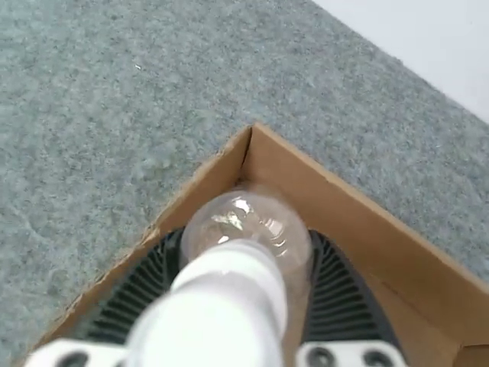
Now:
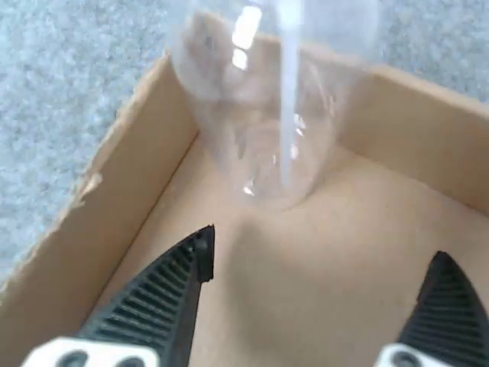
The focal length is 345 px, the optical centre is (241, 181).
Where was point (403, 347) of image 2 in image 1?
on the gripper
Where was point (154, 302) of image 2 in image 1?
on the gripper
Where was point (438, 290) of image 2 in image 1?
on the gripper
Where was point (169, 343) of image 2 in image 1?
on the gripper
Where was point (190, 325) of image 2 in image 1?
on the gripper
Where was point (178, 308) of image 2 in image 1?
on the gripper
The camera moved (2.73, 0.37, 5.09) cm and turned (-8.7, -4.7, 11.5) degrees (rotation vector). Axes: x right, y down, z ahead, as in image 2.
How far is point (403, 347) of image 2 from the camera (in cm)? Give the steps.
Match in image 1: it moves with the camera, so can't triangulate
Depth ≈ 7.4 cm
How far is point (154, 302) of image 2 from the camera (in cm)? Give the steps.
Match in image 1: it moves with the camera, so can't triangulate
Depth ≈ 9.3 cm
